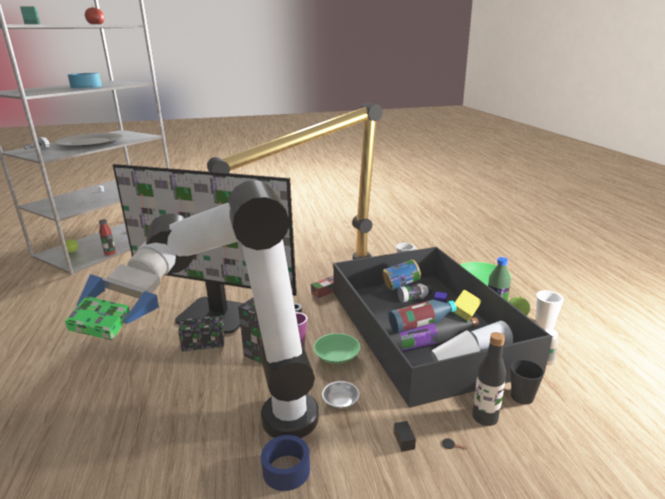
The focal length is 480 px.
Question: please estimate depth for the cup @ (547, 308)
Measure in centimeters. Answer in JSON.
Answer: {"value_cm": 140}

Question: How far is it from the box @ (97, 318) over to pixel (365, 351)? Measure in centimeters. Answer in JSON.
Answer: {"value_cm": 74}

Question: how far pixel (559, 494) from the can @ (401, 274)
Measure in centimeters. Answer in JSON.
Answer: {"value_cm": 78}

